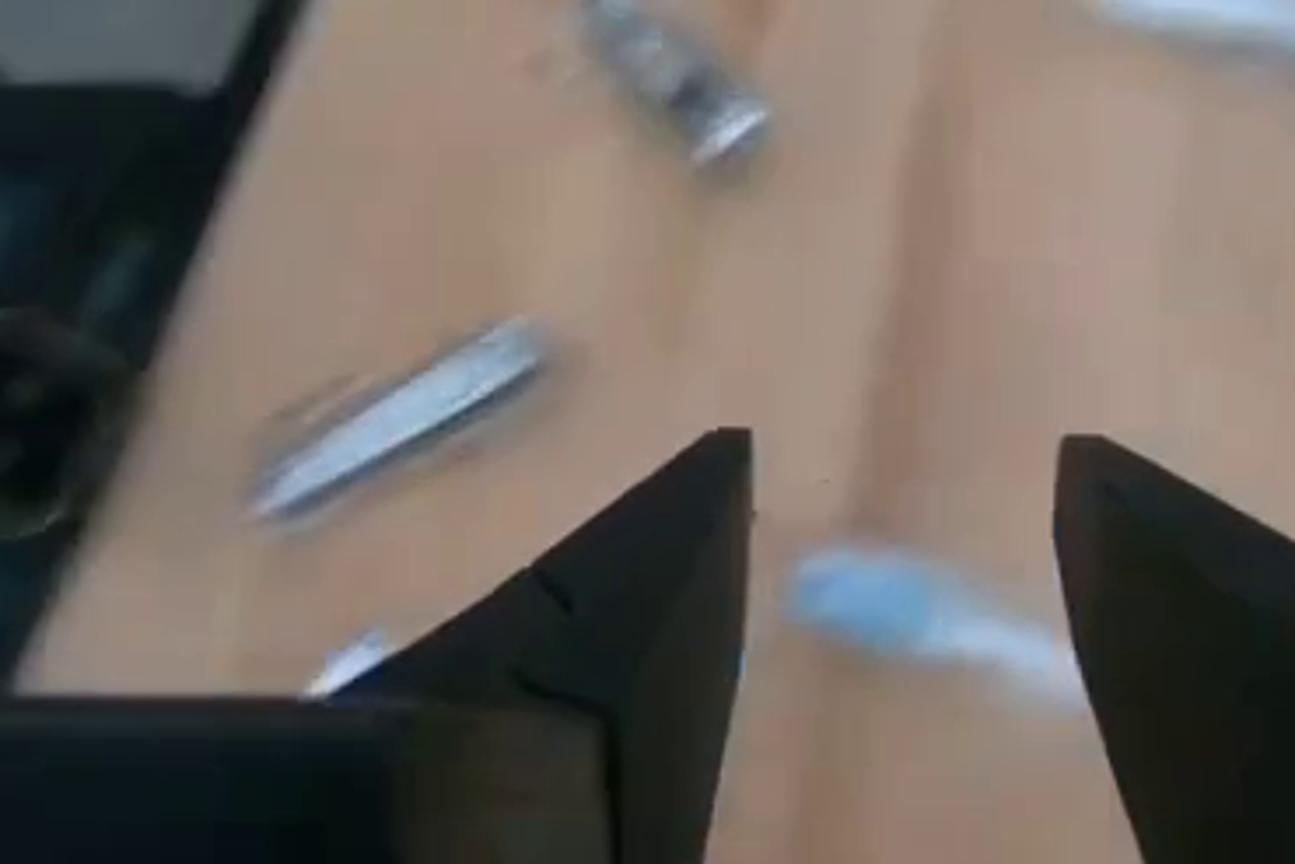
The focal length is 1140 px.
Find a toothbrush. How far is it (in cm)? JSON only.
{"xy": [918, 617], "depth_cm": 22.2}
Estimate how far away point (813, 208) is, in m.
0.276
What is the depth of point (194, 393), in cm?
29.6
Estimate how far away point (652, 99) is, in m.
0.300
